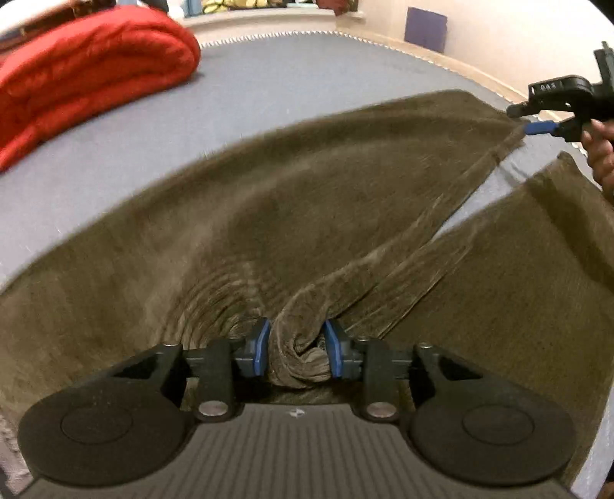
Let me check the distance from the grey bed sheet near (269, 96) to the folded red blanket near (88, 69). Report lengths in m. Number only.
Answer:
0.410
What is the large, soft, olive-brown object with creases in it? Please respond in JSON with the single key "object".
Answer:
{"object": "piece of fabric"}
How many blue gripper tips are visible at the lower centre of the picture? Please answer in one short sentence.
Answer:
There are two blue gripper tips at the lower centre.
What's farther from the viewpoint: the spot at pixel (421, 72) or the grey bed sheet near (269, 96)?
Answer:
spot at pixel (421, 72)
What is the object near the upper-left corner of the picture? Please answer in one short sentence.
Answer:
It is a puffy, folded red fabric item resembling a blanket.
